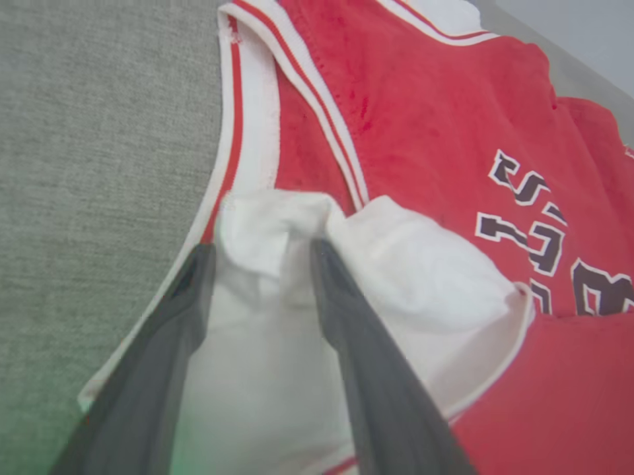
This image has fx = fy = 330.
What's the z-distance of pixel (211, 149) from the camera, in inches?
Close to 4.6 in.
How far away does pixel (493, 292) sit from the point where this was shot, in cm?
12.9 cm from the camera.
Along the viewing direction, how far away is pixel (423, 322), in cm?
Its depth is about 11.7 cm.
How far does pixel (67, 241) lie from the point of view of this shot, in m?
It's roughly 0.086 m from the lens.
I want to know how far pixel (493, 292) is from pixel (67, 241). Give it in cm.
Around 14.5 cm, point to point.
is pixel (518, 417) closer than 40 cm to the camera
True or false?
true
